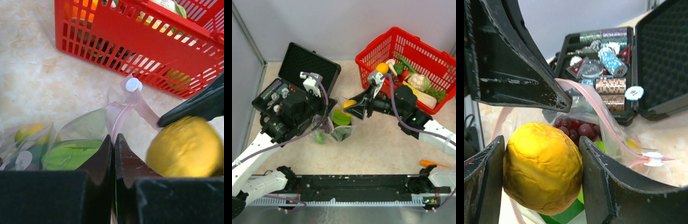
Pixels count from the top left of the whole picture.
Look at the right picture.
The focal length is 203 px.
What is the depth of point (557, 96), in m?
0.170
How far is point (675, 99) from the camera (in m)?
0.351
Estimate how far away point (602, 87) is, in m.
0.470
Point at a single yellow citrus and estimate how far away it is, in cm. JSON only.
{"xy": [542, 172], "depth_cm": 11.6}
